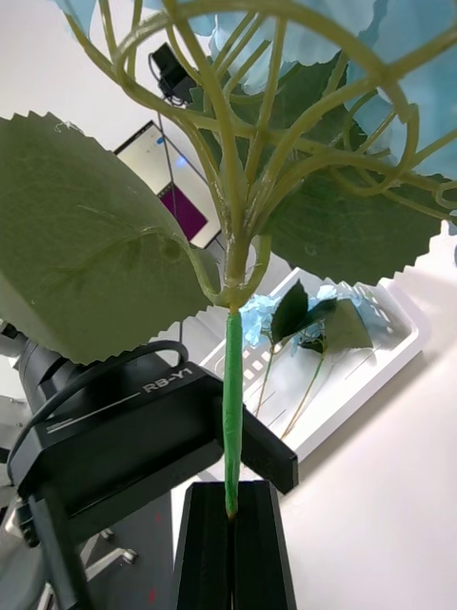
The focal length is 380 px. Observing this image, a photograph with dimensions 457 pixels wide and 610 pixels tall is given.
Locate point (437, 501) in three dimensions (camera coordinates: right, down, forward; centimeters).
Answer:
(20.9, 19.1, 36.2)

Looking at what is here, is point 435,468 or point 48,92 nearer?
point 435,468

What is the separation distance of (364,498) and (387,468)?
43 mm

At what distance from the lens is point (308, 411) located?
1.868ft

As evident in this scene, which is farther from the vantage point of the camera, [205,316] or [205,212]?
[205,316]

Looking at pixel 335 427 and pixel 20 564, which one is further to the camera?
pixel 20 564

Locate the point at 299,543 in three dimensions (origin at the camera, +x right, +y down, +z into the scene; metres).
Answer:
(0.090, 0.281, 0.439)

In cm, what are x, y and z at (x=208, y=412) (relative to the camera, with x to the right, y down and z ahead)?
(-0.9, 6.2, 21.8)

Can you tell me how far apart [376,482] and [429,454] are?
67 mm

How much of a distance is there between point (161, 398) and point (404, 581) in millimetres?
314

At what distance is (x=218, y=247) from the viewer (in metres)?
2.08

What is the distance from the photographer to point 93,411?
7.53 inches

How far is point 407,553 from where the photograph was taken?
0.35 meters

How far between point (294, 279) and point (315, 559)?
439 millimetres

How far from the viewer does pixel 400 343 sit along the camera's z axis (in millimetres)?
524

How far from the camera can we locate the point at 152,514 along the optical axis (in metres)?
2.07

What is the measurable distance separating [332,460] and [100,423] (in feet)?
1.28

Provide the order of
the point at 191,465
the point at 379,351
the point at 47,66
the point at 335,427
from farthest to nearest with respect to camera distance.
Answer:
the point at 47,66 → the point at 379,351 → the point at 335,427 → the point at 191,465

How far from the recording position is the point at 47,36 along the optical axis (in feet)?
5.52

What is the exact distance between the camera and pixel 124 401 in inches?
7.75

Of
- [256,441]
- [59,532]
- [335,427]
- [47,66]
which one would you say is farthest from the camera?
[47,66]

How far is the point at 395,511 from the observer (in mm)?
384

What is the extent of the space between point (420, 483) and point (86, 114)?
6.567 feet
